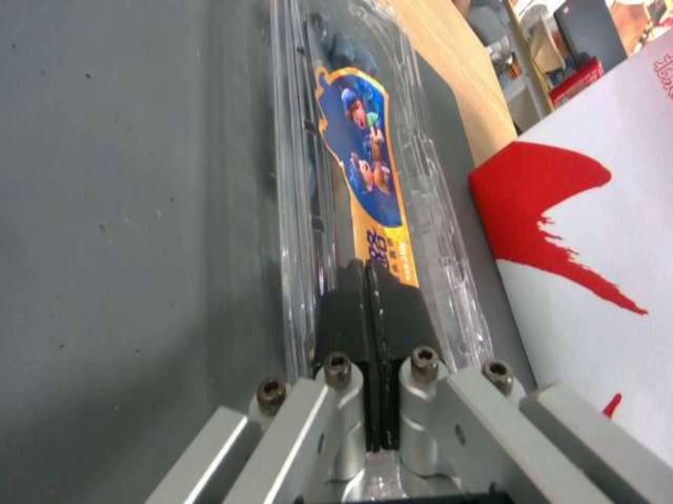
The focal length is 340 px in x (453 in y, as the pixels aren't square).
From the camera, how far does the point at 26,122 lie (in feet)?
0.315

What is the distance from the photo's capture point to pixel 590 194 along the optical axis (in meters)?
0.255

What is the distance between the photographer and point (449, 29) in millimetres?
464

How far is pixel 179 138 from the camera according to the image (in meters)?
0.129

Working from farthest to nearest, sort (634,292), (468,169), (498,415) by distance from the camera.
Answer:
(468,169)
(634,292)
(498,415)

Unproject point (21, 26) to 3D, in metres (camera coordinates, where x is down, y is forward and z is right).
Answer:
(-0.052, 0.102, -0.095)

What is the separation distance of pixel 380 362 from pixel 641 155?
25.0 centimetres

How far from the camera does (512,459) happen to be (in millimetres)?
66

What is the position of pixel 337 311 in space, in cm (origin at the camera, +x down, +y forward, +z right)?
(1.5, 12.1, 0.0)

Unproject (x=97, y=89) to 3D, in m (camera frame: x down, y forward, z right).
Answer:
(-0.041, 0.112, -0.080)

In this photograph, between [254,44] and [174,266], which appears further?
[254,44]

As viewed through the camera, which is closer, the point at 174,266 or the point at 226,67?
the point at 174,266

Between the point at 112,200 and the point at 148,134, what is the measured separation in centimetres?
2.5

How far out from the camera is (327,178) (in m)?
0.171

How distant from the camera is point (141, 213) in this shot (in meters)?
0.111

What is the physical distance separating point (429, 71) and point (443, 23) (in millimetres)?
148

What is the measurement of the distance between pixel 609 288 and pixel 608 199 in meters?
0.048

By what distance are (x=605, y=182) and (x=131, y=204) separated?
0.300 m

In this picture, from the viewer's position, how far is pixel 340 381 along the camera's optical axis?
9.6 centimetres

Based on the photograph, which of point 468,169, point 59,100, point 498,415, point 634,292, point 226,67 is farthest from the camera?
point 468,169

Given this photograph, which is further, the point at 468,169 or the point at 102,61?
the point at 468,169

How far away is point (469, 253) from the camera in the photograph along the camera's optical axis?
0.900ft

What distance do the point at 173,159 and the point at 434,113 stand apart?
0.249 m
